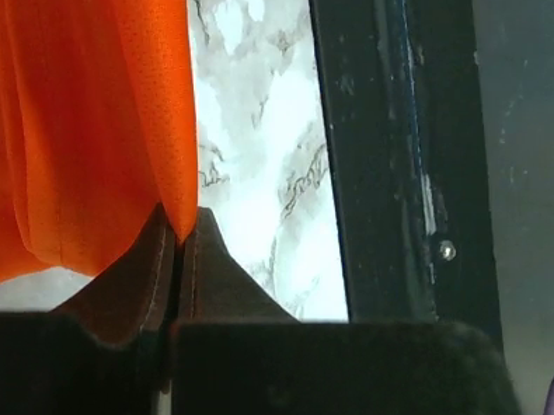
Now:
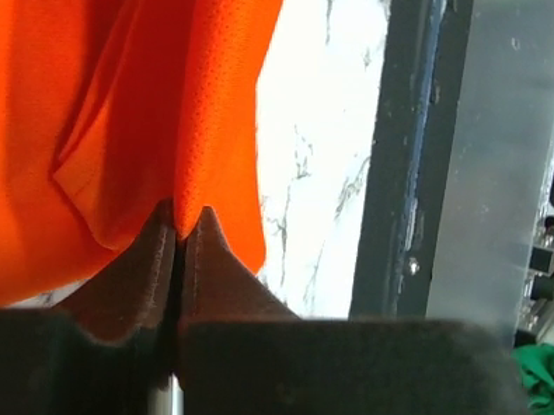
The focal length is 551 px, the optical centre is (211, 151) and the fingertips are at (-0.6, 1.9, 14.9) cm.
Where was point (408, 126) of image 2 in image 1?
[392, 98]
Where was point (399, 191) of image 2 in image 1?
[399, 170]
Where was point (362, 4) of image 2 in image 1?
out of view
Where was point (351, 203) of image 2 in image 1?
[307, 198]
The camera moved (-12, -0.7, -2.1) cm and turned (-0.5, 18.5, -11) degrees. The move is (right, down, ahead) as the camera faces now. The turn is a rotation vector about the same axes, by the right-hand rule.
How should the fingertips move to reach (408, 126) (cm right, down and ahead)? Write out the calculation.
In image 1: (392, 98)
Lens distortion: small
With the camera's turn undone = (392, 98) rotated by (0.5, -18.5, 11) degrees = (216, 113)
Shift in x = 216 − 408 = -192 px
Pixels from centre = 216 − 211 = 5 px
Depth = (focal length × move right − pixels from centre × move ahead) ÷ shift = (551 × (-12) − 5 × (-2.1)) ÷ (-192) = (-6612 − (-10.5)) ÷ (-192) = -6601.5 ÷ (-192) = 34.4 cm
Right of the camera = (x − centre x) × depth ÷ focal length = (408 − 211) × 34.4 ÷ 551 = 12.3 cm
Down from the camera = (y − centre y) × depth ÷ focal length = (126 − 151) × 34.4 ÷ 551 = -1.6 cm
From the fingertips = (right, down, depth) − fingertips = (12.3, -1.6, 34.4) − (-0.6, 1.9, 14.9) = (12.9, -3.5, 19.5) cm
Is that point where the fingertips would close? no
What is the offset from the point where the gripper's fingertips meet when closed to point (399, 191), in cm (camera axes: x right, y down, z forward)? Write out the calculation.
In image 1: (399, 170)
Lens distortion: small
With the camera's turn undone = (399, 170) rotated by (0.5, -18.5, 11) degrees = (209, 181)
Shift in x = 209 − 399 = -190 px
Pixels from centre = 209 − 211 = -2 px
Depth = (focal length × move right − pixels from centre × move ahead) ÷ shift = (551 × (-12) − (-2) × (-2.1)) ÷ (-190) = (-6612 − 4.2) ÷ (-190) = -6616.2 ÷ (-190) = 34.8 cm
Right of the camera = (x − centre x) × depth ÷ focal length = (399 − 211) × 34.8 ÷ 551 = 11.9 cm
Down from the camera = (y − centre y) × depth ÷ focal length = (191 − 151) × 34.8 ÷ 551 = 2.5 cm
From the fingertips = (right, down, depth) − fingertips = (11.9, 2.5, 34.8) − (-0.6, 1.9, 14.9) = (12.5, 0.6, 19.9) cm
Is that point where the fingertips would close? no
